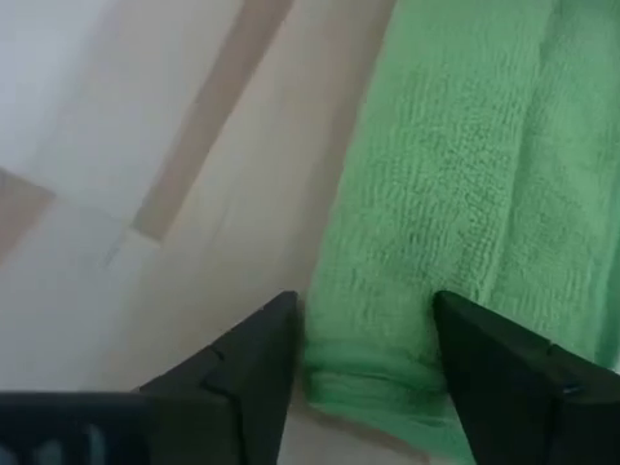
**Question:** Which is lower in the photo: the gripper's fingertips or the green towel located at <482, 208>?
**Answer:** The gripper's fingertips

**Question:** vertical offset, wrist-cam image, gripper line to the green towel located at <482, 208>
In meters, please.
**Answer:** Up by 0.022 meters

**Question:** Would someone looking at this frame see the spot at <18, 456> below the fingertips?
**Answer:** Yep

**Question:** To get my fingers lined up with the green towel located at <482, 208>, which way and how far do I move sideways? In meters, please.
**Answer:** Right by 0.033 meters

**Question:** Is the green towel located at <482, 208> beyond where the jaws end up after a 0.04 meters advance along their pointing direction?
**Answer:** Nope

